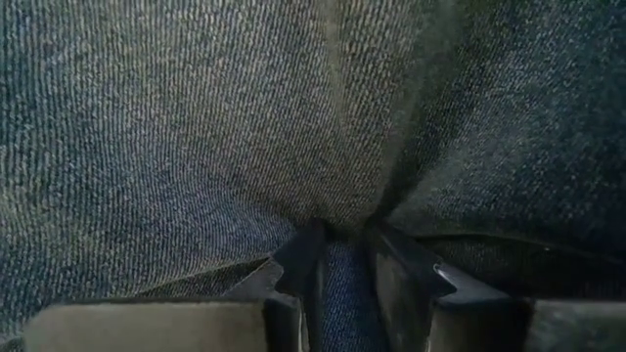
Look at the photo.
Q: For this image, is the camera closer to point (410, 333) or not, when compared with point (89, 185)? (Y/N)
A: Y
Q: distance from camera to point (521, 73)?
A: 8.9 centimeters
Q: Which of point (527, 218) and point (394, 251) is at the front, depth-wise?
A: Point (394, 251)
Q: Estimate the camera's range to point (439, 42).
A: 8.4 centimeters
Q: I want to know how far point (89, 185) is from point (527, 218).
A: 13.6 centimeters
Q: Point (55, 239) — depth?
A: 10.0 centimeters
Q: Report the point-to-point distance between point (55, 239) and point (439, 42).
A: 12.9 centimeters
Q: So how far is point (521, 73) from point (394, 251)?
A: 6.3 centimeters
